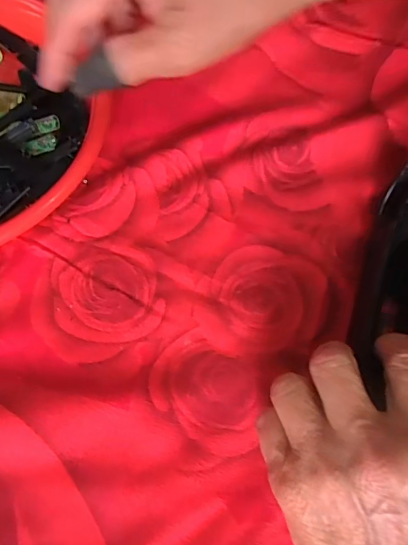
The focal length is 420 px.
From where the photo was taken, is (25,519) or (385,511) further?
(25,519)

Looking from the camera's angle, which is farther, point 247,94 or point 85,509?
point 247,94

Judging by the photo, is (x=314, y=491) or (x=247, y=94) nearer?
(x=314, y=491)

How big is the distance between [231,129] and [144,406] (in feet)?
0.691

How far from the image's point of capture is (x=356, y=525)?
0.176 m

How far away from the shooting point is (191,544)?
0.651 feet

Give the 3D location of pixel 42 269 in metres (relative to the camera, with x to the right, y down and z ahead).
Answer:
(-0.108, 0.000, 0.264)

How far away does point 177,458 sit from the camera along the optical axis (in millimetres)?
219

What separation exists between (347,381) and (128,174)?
0.195 m

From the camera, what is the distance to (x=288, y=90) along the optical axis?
1.188ft

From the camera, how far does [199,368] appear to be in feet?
0.804

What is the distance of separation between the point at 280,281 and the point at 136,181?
0.392ft

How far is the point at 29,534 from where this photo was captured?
0.193m

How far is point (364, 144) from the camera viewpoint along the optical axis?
1.091 feet

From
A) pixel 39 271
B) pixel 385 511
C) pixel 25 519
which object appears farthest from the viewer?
pixel 39 271

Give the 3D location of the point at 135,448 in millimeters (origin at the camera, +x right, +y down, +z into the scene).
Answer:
(-39, 98, 218)

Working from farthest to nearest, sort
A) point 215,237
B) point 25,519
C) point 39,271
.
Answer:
point 215,237, point 39,271, point 25,519

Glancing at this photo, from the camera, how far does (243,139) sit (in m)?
0.333

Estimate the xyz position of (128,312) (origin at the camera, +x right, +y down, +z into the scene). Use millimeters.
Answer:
(-49, 27, 258)

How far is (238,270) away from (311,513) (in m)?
0.147

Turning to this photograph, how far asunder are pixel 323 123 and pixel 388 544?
27.4 cm

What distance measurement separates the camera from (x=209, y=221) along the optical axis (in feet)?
0.976

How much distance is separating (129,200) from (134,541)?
0.211 m
